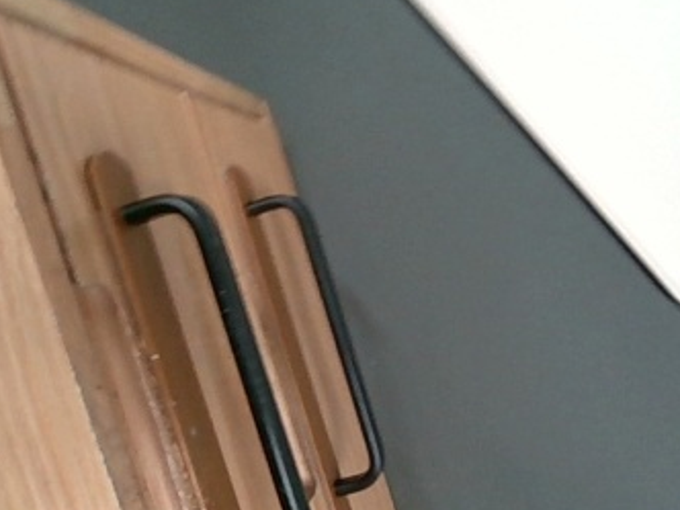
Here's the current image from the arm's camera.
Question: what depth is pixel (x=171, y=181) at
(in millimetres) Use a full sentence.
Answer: The depth of pixel (x=171, y=181) is 339 millimetres.

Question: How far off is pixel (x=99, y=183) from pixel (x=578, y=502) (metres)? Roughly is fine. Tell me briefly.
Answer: Straight-line distance, pixel (x=578, y=502) to pixel (x=99, y=183): 0.41 metres.

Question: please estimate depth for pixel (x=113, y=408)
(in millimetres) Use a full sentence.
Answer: The distance between the lens and pixel (x=113, y=408) is 236 millimetres.

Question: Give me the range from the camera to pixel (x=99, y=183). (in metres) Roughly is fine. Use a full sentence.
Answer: The depth of pixel (x=99, y=183) is 0.27 metres.

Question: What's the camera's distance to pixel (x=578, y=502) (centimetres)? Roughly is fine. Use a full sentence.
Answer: Pixel (x=578, y=502) appears at a camera distance of 53 centimetres.

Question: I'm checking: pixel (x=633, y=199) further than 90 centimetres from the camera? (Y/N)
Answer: N

